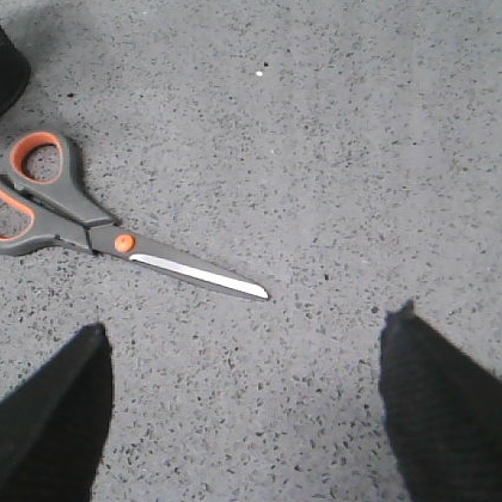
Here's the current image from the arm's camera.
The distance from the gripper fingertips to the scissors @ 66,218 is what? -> about 22.2 centimeters
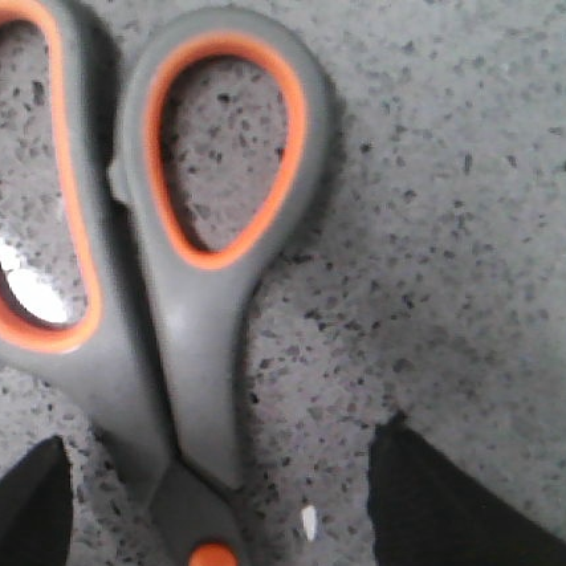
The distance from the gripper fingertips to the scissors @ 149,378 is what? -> about 2.5 centimeters
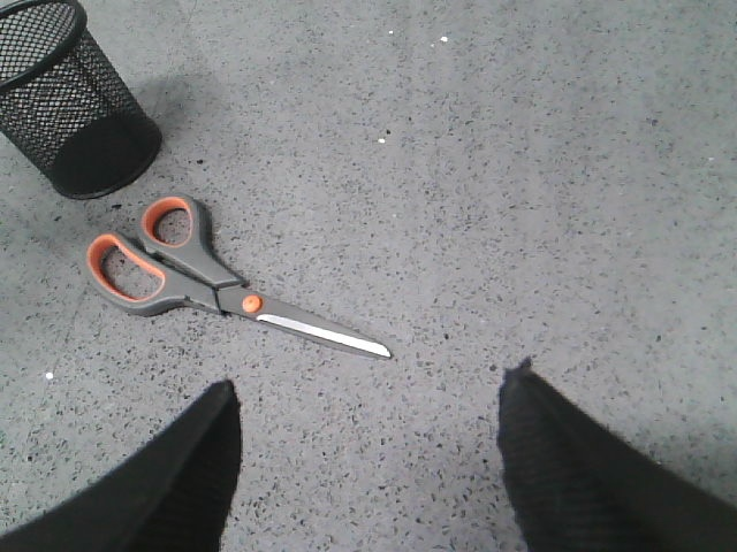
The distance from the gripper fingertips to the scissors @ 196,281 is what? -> about 22.1 centimeters
